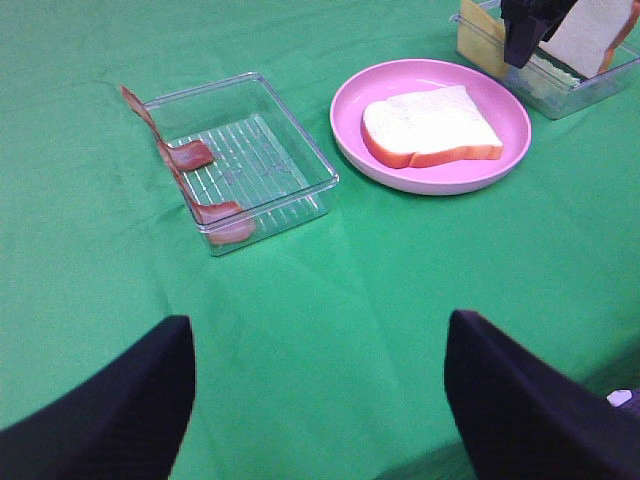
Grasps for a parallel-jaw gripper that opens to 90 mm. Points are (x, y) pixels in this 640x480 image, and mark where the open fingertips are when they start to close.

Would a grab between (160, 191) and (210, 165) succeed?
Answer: No

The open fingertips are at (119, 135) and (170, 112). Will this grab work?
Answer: Yes

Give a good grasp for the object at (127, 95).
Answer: [[144, 151], [174, 138]]

